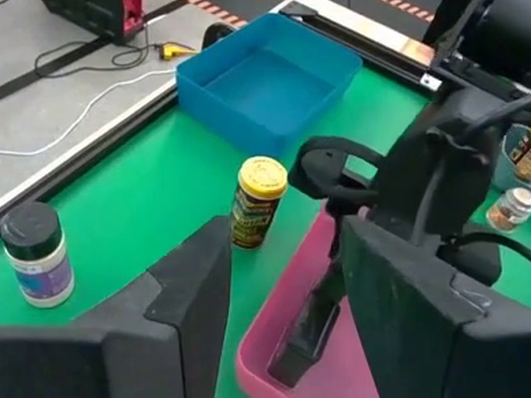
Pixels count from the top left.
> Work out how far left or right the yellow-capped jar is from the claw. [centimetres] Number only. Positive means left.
0.1
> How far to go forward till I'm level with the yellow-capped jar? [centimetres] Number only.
30.2
